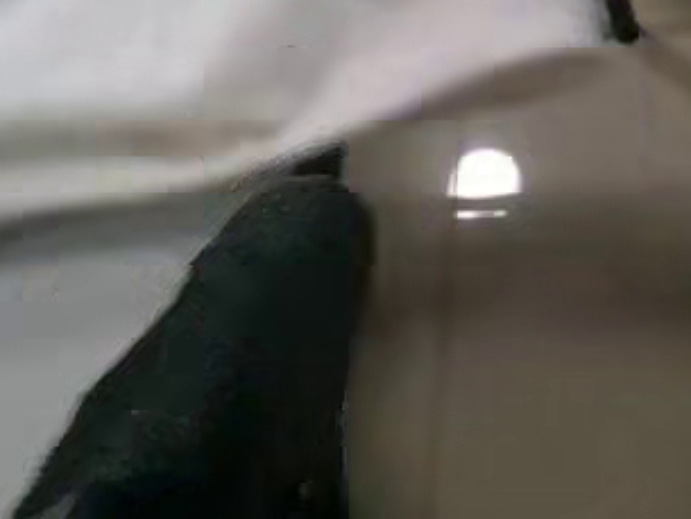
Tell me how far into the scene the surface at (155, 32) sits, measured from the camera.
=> 16.9 centimeters or so.
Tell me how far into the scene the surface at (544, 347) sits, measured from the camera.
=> 89.5 centimeters or so.
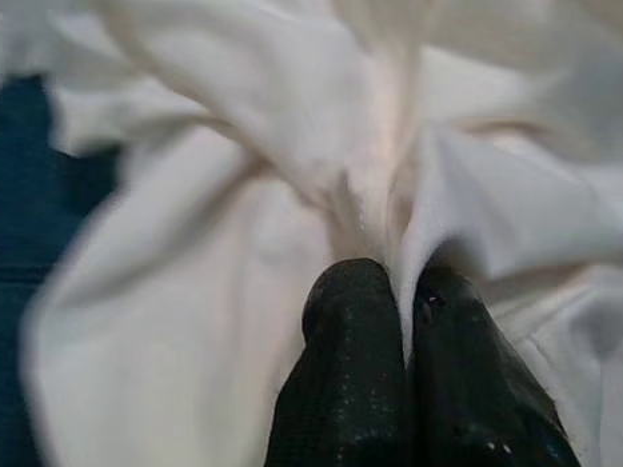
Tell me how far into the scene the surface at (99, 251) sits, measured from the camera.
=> 12.7 centimeters or so.
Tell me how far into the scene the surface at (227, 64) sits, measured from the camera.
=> 14.1 centimeters or so.
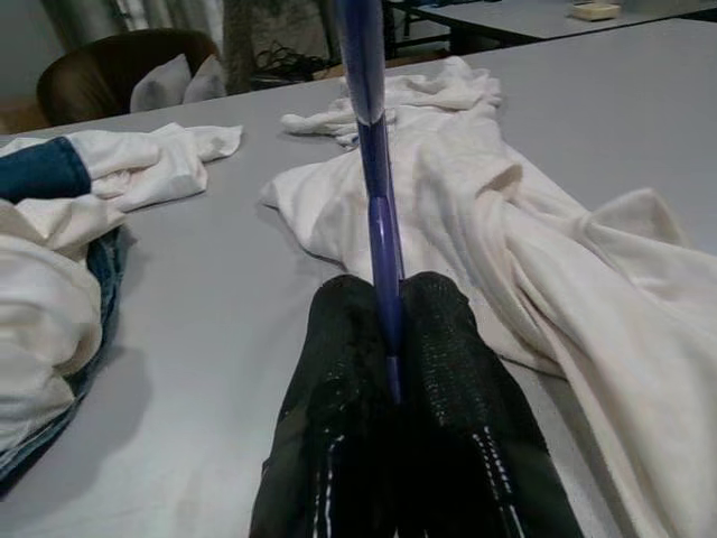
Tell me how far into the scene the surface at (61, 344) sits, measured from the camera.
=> 20.1 centimeters or so.
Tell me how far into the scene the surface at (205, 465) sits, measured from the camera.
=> 17.6 centimeters or so.
